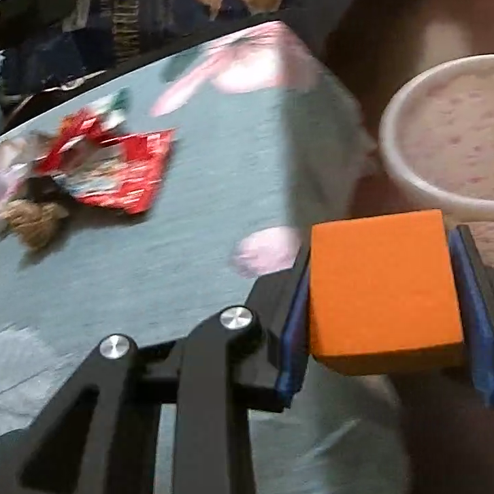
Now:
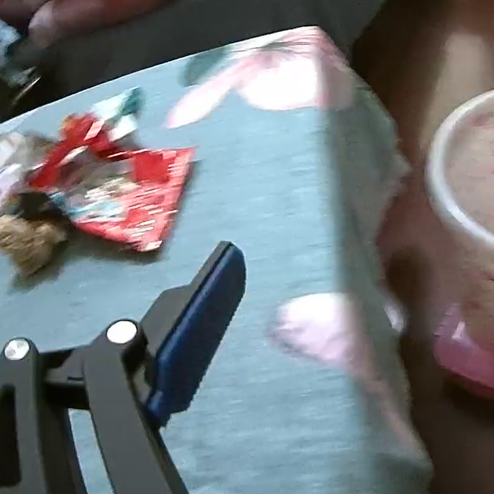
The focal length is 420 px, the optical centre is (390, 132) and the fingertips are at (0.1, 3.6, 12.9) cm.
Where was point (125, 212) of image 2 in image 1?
[118, 186]
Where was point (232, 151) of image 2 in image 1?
[206, 128]
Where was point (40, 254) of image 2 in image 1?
[47, 229]
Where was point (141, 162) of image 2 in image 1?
[130, 145]
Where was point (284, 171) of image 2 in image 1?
[248, 139]
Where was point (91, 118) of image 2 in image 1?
[85, 113]
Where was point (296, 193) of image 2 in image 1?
[257, 154]
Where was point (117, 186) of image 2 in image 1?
[110, 166]
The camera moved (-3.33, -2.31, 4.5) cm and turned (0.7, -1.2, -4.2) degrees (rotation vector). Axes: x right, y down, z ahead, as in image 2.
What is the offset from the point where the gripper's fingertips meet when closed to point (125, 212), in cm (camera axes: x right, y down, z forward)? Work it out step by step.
Match in image 1: (118, 186)
Lens distortion: too large to triangulate
Depth ≈ 22.6 cm
Right of the camera ≈ -17.0 cm
Down from the camera ≈ 5.2 cm
Offset = (right, down, depth) − fingertips = (-17.0, 5.2, 22.6) − (0.1, 3.6, 12.9) = (-17.1, 1.6, 9.7) cm
Between the fingers? no
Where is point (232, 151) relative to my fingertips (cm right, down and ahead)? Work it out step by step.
Match in image 1: (206, 128)
Lens distortion: too large to triangulate
Depth ≈ 27.8 cm
Right of the camera ≈ -11.0 cm
Down from the camera ≈ 1.4 cm
Offset = (right, down, depth) − fingertips = (-11.0, 1.4, 27.8) − (0.1, 3.6, 12.9) = (-11.1, -2.2, 14.9) cm
Between the fingers? no
